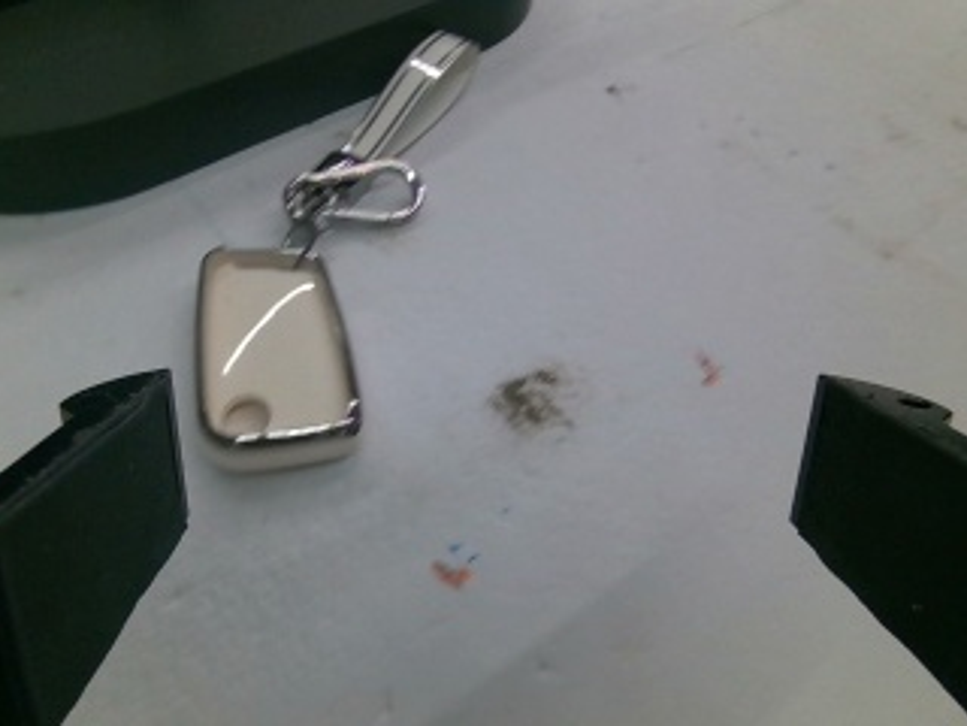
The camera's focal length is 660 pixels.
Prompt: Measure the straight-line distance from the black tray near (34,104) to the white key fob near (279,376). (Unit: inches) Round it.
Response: 7

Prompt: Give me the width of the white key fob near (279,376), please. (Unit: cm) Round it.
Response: 4

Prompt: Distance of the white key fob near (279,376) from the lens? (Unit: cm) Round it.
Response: 17

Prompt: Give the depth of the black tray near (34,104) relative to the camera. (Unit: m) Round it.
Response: 0.24

